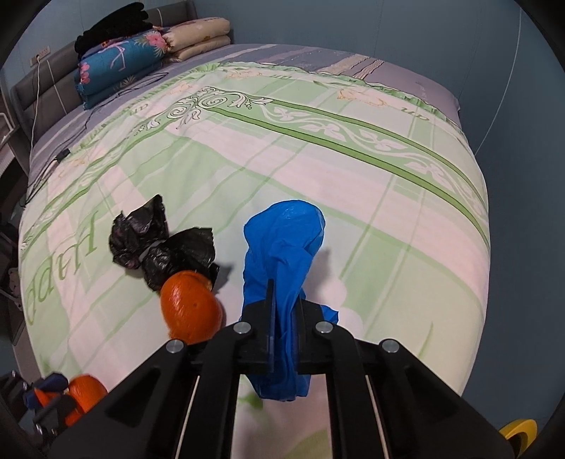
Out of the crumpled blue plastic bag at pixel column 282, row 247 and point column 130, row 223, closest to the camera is the crumpled blue plastic bag at pixel column 282, row 247.
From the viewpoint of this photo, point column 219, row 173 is 267 mm away.
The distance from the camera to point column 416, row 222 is 194 mm.
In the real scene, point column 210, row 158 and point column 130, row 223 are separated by 158 mm, point to point.
